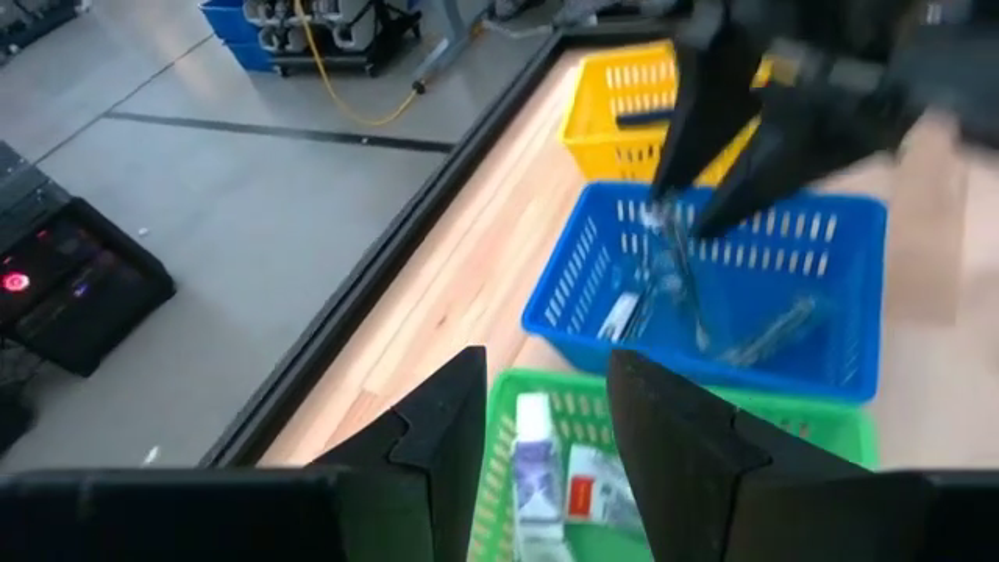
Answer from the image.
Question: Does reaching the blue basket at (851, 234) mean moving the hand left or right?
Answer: right

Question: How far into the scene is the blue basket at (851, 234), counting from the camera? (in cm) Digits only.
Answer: 25.1

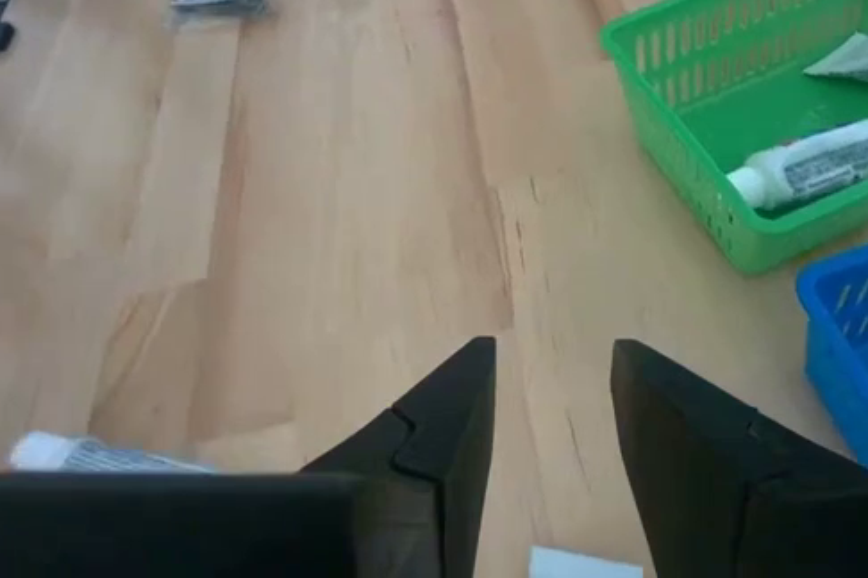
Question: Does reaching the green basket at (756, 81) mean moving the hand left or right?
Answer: right

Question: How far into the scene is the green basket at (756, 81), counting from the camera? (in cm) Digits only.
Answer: 27.4

